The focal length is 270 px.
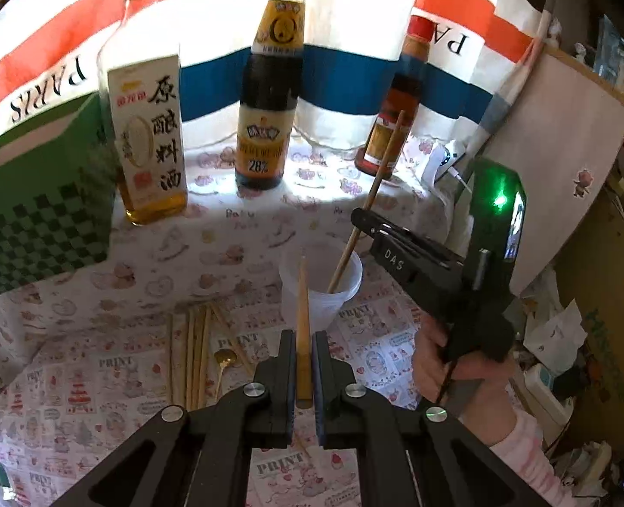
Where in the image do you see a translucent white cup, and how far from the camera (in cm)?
(321, 280), 32.9 cm

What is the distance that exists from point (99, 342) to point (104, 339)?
0.40 inches

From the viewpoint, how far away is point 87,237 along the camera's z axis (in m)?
0.167

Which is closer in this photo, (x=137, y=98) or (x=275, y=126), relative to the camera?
(x=137, y=98)

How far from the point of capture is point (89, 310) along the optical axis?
9.18 inches

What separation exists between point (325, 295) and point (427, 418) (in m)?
0.216

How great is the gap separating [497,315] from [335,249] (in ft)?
0.768

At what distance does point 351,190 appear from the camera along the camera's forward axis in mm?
338

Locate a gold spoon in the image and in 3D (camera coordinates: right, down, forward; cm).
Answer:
(224, 362), at (-10.6, 13.3, 29.2)

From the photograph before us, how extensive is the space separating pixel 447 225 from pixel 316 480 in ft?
1.465

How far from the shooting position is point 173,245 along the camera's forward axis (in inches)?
9.89

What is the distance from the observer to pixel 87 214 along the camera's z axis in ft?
0.506

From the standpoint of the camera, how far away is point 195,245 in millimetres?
265

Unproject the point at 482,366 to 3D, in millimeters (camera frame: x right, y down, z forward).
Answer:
(111, 70, 133)

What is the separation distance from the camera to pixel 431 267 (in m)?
0.149

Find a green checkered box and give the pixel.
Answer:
(31, 207)

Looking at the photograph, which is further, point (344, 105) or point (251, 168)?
point (251, 168)

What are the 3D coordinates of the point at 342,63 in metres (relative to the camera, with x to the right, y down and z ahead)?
(0.029, -0.173, 0.194)

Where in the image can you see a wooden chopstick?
(303,310)

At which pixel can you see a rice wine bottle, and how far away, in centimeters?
(147, 134), 17.1 centimeters

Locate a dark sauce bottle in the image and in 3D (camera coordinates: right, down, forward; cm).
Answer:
(270, 112), at (-4.0, -13.9, 23.3)

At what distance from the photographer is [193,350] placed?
0.293 metres

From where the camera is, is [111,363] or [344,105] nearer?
[344,105]
